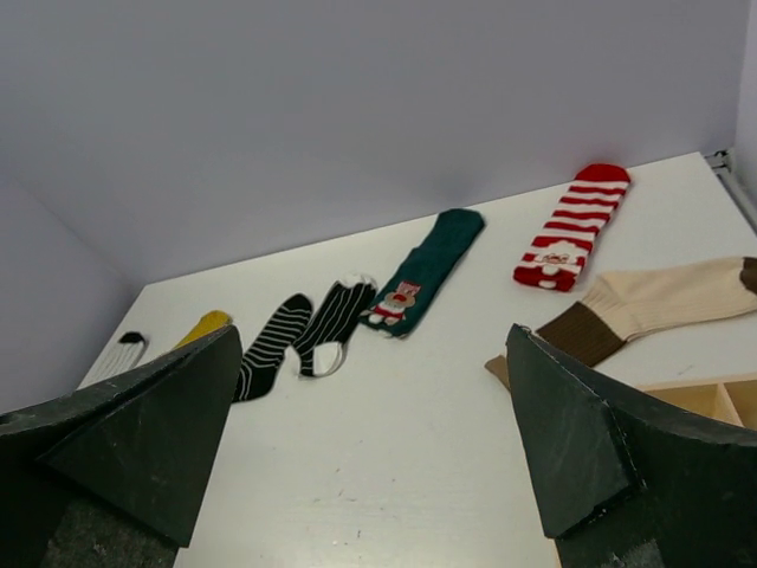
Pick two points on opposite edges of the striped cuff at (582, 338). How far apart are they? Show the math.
True size ~ 7.2 cm
Edge pixels: (559, 316), (604, 359)
Size in pixels = sqrt((604 - 559)**2 + (359 - 316)**2) = 62 px
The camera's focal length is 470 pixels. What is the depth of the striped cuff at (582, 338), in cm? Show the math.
Distance = focal length * true size / size in pixels = 470 * 7.2 / 62 = 54.6 cm
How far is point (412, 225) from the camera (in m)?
0.82
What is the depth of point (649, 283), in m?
0.54
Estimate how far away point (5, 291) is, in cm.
83.2
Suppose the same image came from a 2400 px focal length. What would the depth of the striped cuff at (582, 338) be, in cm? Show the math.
Distance = focal length * true size / size in pixels = 2400 * 7.2 / 62 = 278.7 cm
